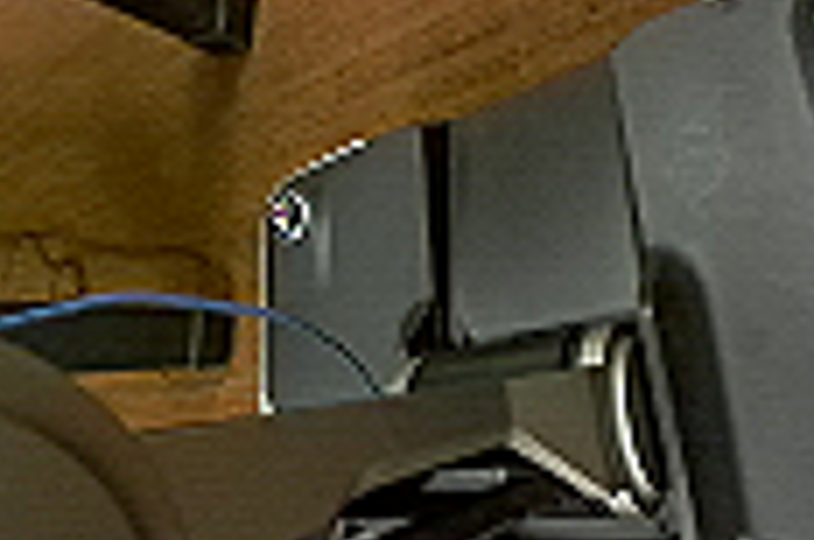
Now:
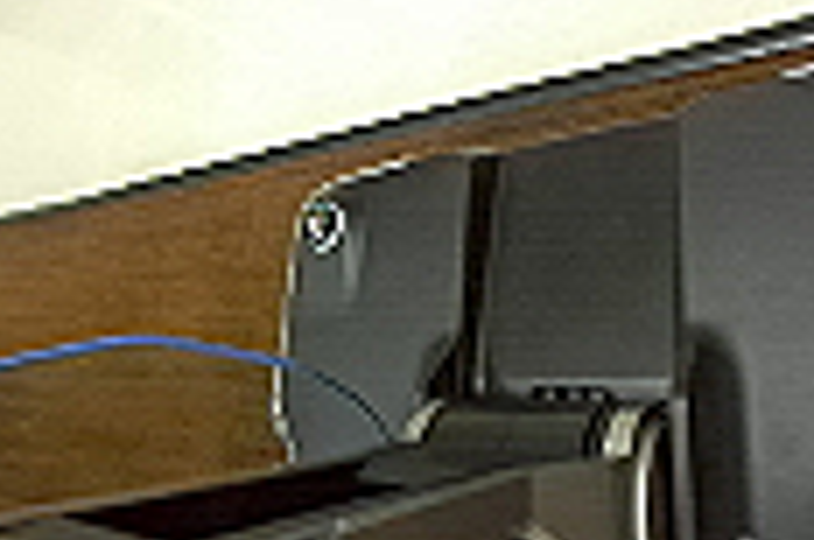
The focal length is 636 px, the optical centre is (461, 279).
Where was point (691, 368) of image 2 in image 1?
[654, 282]
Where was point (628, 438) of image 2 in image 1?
[600, 351]
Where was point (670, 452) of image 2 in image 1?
[644, 366]
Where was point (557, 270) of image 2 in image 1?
[518, 221]
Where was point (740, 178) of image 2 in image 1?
[674, 99]
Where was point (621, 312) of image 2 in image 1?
[583, 248]
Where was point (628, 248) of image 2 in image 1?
[581, 188]
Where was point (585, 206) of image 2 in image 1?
[537, 157]
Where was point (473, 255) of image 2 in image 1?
[436, 220]
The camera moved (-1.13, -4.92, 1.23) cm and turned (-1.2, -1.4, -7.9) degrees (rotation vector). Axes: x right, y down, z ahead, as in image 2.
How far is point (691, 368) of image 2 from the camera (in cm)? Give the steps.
In image 1: (654, 282)
Lens distortion: small
Without the rotation = (654, 282) rotated by (1.2, 1.4, 7.9) degrees = (670, 296)
Disparity in y = 296 − 368 = -72 px
Pixels from centre = 296 − 279 = 17 px
Depth = (focal length × move down − pixels from centre × move ahead) ÷ disparity = (636 × (-4.92) − 17 × 1.23) ÷ (-72) = (-3129.12 − 20.91) ÷ (-72) = -3150.03 ÷ (-72) = 43.8 cm
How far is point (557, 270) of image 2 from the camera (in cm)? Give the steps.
In image 1: (518, 221)
Lens distortion: small
Without the rotation = (518, 221) rotated by (1.2, 1.4, 7.9) degrees = (542, 217)
Disparity in y = 217 − 270 = -53 px
Pixels from centre = 217 − 279 = -62 px
Depth = (focal length × move down − pixels from centre × move ahead) ÷ disparity = (636 × (-4.92) − (-62) × 1.23) ÷ (-53) = (-3129.12 − (-76.26)) ÷ (-53) = -3052.86 ÷ (-53) = 57.6 cm
